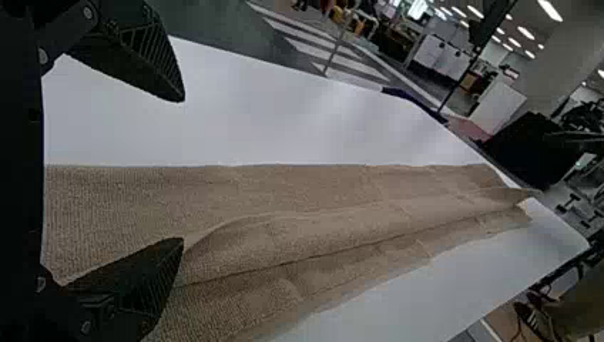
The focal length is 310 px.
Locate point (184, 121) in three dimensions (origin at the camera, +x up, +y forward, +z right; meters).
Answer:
(0.056, 0.357, -0.137)

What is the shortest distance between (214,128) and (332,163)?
0.165 metres

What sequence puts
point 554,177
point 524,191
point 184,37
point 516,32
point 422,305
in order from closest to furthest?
1. point 422,305
2. point 524,191
3. point 184,37
4. point 554,177
5. point 516,32

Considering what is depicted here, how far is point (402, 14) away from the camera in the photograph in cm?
710.1

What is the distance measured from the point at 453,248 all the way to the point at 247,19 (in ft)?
16.647

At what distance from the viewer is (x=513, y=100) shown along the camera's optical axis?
546.1 centimetres

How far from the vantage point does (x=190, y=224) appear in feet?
0.785

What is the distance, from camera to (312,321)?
225 mm

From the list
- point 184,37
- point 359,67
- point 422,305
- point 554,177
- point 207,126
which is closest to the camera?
point 422,305

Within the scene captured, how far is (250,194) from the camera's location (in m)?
0.297

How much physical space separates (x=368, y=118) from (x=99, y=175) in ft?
1.780

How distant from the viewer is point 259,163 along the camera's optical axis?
35.5cm

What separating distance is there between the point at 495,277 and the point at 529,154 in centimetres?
444.2

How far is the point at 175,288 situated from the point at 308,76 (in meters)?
0.621

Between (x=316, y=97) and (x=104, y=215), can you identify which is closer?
(x=104, y=215)

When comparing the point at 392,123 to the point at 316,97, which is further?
the point at 392,123

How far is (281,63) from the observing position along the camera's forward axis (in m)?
3.634

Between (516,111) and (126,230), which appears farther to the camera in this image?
(516,111)

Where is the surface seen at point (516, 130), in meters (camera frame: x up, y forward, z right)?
(0.528, 4.103, 2.875)

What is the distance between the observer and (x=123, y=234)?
20.5 cm

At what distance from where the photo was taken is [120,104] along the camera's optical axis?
1.083 ft

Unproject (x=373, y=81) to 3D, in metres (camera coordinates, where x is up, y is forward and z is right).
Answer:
(1.439, 5.049, 1.176)

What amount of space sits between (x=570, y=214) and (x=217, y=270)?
15.961 feet
